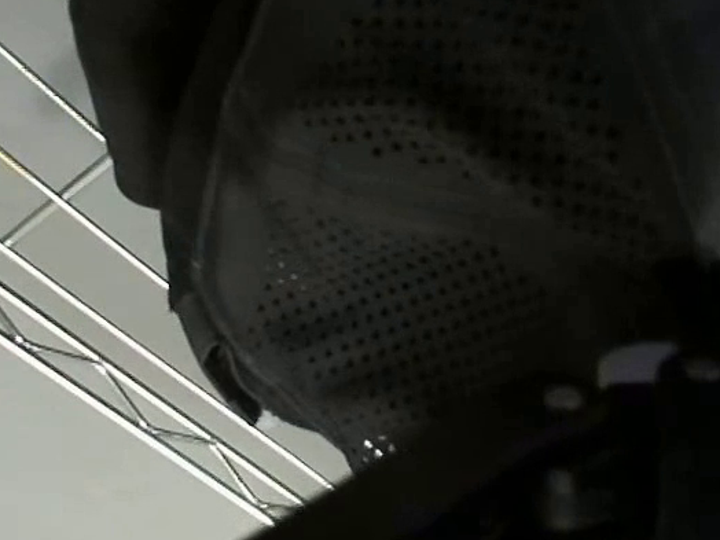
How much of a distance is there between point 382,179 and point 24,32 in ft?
3.185

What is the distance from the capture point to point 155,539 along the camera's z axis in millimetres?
745

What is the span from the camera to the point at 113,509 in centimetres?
74.1

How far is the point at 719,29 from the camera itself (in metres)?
0.158

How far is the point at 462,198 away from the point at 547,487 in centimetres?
7.3

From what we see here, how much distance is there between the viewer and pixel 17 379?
76.9 centimetres

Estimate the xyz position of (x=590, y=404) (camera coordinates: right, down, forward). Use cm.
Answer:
(2.8, 1.7, 12.1)

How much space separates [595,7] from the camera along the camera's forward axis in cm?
16.3

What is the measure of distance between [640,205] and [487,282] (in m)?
0.033

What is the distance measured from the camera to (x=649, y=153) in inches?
6.25

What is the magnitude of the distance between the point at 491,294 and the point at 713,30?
0.060 m

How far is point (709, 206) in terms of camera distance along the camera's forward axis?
0.512ft

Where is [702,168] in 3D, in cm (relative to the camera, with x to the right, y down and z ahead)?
(5.5, -1.6, 15.6)

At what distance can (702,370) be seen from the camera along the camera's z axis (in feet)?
0.407

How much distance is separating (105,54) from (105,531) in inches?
19.75

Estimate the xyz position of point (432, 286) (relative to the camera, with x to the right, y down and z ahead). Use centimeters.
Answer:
(1.4, 0.3, 18.8)

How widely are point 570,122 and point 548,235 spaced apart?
0.020 meters

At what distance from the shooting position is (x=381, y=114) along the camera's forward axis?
18.4 centimetres
